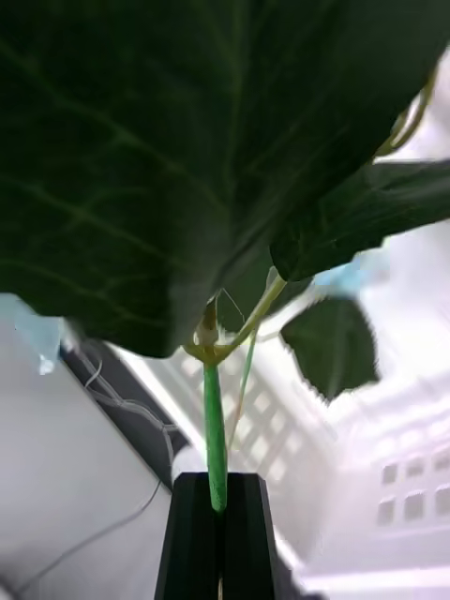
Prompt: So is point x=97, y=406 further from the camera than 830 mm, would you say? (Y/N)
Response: Y

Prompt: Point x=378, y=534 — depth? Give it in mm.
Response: roughly 281 mm

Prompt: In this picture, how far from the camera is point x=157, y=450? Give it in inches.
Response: roughly 73.4 in

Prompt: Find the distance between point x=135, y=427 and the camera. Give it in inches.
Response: roughly 74.4 in

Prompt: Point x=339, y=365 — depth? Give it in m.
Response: roughly 0.327 m

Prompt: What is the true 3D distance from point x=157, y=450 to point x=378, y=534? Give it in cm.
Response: roughly 174.6 cm

